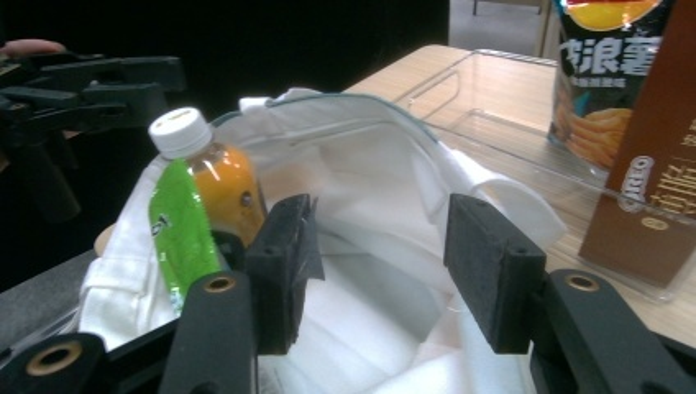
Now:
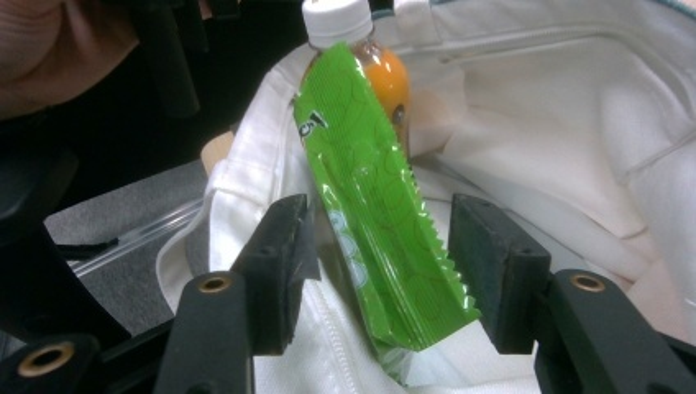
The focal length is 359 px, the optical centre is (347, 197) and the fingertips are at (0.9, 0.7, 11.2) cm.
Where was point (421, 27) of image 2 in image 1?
[264, 123]
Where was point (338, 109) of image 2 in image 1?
[177, 212]
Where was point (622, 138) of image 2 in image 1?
[425, 190]
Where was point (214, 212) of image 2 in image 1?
[86, 309]
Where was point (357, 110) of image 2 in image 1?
[188, 213]
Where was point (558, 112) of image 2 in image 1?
[392, 170]
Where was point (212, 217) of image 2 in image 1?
[84, 314]
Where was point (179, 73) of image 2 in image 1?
[57, 183]
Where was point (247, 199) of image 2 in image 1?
[122, 290]
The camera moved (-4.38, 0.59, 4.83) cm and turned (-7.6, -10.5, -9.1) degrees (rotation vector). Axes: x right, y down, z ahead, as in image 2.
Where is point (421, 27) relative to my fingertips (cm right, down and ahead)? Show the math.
In image 1: (264, 123)
Lens distortion: small
With the camera's turn undone = (264, 123) rotated by (7.6, 10.5, 9.1) degrees = (346, 67)
Shift in x = 346 − 421 = -75 px
Pixels from centre = 346 − 347 = -1 px
Depth = (focal length × move right − pixels from centre × move ahead) ÷ shift = (359 × (-4.38) − (-1) × 4.83) ÷ (-75) = (-1572.42 − (-4.83)) ÷ (-75) = -1567.59 ÷ (-75) = 20.9 cm
Right of the camera = (x − centre x) × depth ÷ focal length = (421 − 347) × 20.9 ÷ 359 = 4.3 cm
Down from the camera = (y − centre y) × depth ÷ focal length = (27 − 197) × 20.9 ÷ 359 = -9.9 cm
From the fingertips = (right, down, depth) − fingertips = (4.3, -9.9, 20.9) − (0.9, 0.7, 11.2) = (3.4, -10.6, 9.7) cm
Between the fingers? no
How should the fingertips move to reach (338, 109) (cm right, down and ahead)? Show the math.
In image 1: (177, 212)
Lens distortion: small
With the camera's turn undone = (177, 212) rotated by (7.6, 10.5, 9.1) degrees = (254, 144)
Shift in x = 254 − 338 = -84 px
Pixels from centre = 254 − 347 = -93 px
Depth = (focal length × move right − pixels from centre × move ahead) ÷ shift = (359 × (-4.38) − (-93) × 4.83) ÷ (-84) = (-1572.42 − (-449.19)) ÷ (-84) = -1123.23 ÷ (-84) = 13.4 cm
Right of the camera = (x − centre x) × depth ÷ focal length = (338 − 347) × 13.4 ÷ 359 = -0.3 cm
Down from the camera = (y − centre y) × depth ÷ focal length = (109 − 197) × 13.4 ÷ 359 = -3.3 cm
From the fingertips = (right, down, depth) − fingertips = (-0.3, -3.3, 13.4) − (0.9, 0.7, 11.2) = (-1.2, -4.0, 2.2) cm
Between the fingers? no
